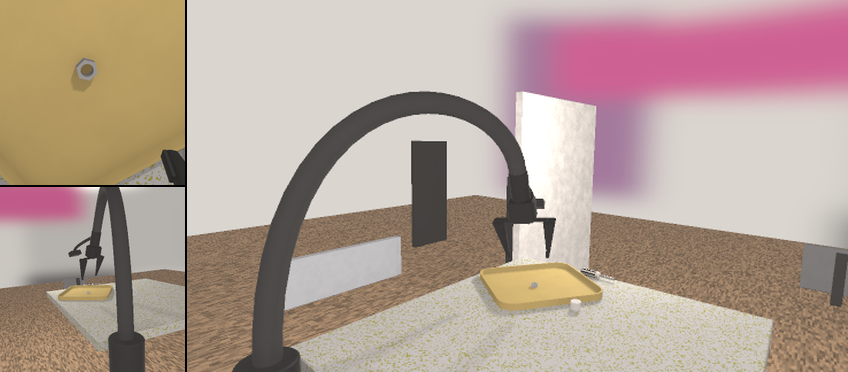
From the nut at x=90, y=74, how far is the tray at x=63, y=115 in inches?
Approx. 1.9 inches.
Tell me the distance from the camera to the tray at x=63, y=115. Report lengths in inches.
Approx. 8.4 inches.
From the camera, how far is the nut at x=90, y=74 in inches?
Approx. 7.8 inches.
